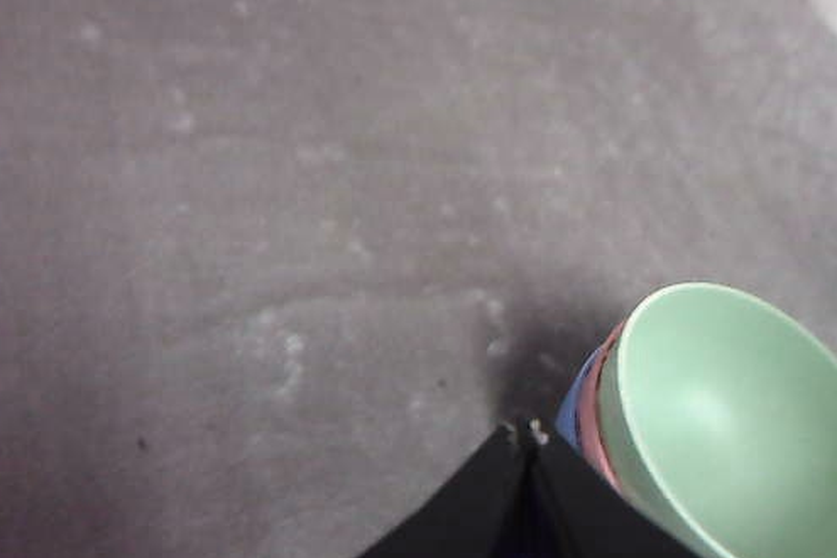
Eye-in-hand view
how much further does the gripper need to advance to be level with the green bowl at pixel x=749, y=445 Projected onto the approach axis, the distance from the fingertips to the green bowl at pixel x=749, y=445 comes to 0.247 meters.
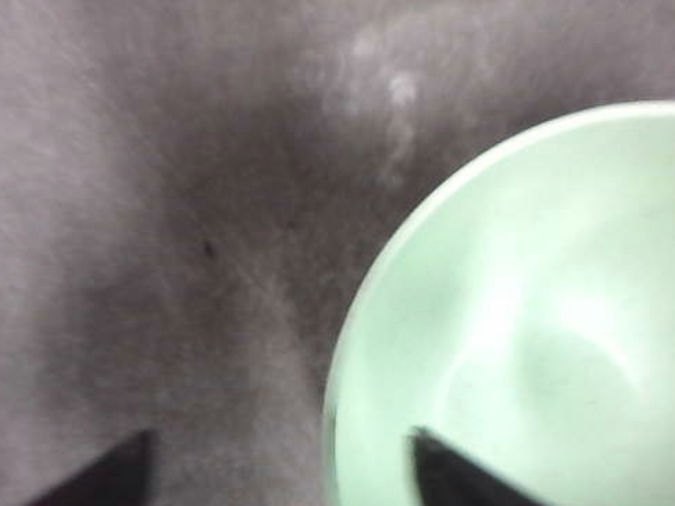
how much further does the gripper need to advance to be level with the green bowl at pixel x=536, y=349 Projected onto the approach axis, the distance from the fingertips to the green bowl at pixel x=536, y=349 comes to 0.073 meters.
